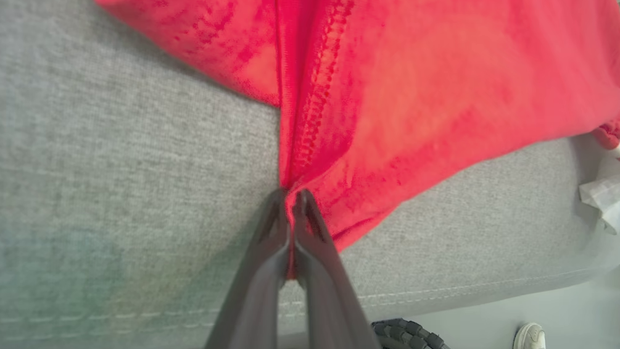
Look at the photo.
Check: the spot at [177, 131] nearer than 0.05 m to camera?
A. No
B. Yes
A
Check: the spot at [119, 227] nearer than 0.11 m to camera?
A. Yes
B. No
A
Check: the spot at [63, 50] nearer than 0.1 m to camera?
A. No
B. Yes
B
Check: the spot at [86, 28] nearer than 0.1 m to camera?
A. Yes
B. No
A
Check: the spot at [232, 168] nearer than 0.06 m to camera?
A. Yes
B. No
B
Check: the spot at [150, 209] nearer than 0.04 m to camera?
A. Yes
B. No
B
